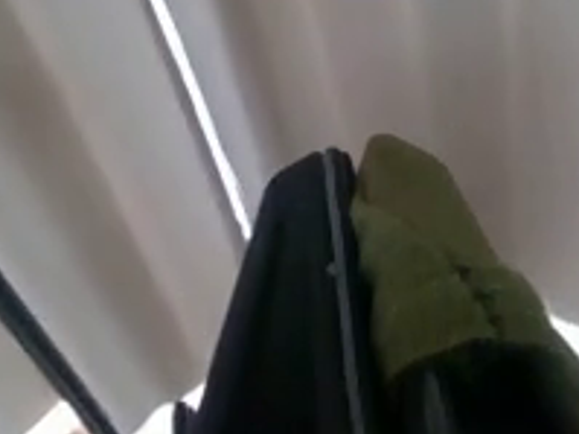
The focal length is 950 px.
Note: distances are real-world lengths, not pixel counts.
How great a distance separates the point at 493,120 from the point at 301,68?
0.657 feet

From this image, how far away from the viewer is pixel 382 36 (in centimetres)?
76.6

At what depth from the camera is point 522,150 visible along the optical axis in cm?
92.9

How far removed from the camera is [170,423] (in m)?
1.27

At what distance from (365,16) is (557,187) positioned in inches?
13.18

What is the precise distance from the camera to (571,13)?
787 millimetres

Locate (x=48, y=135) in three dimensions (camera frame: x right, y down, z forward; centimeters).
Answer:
(-22.1, -7.5, 85.9)

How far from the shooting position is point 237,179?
0.87 metres

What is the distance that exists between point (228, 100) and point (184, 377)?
0.56m

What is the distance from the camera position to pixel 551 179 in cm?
96.7

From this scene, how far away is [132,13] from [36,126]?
0.632 ft

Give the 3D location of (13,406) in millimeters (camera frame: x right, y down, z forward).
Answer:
(-364, 247, 1237)

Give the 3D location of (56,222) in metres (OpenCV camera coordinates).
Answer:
(-0.231, 0.004, 0.933)

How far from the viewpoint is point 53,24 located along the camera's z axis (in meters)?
0.75

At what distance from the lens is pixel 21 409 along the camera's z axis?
1.25 m

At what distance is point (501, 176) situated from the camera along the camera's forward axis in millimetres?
963
